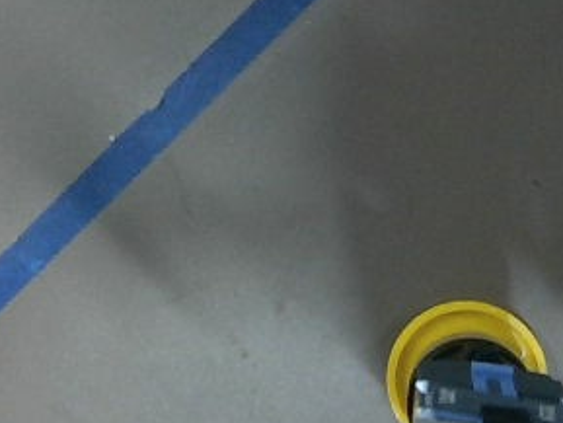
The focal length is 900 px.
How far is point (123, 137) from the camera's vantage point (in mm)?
221

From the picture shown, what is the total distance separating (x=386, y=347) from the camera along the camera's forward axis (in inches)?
8.78

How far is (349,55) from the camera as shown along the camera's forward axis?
0.21m

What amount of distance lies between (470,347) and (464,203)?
3.4 cm

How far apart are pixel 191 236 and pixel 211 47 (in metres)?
0.05

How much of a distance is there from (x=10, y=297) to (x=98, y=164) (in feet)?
0.13

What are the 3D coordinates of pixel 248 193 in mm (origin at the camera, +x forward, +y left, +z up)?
(220, 8, 4)

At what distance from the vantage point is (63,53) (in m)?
0.22

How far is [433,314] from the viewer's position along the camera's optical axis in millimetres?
218

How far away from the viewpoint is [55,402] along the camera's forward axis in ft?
0.77

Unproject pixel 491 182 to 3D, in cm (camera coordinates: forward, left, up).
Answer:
(21.4, -5.0, 0.7)

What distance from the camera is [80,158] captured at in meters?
0.22

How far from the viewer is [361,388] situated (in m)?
0.23

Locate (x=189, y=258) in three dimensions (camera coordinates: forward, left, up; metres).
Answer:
(0.224, 0.022, -0.011)

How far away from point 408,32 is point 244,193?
0.06m

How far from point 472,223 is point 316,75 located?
5.2 cm

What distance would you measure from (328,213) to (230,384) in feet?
0.16

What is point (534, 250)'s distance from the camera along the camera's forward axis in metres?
0.21
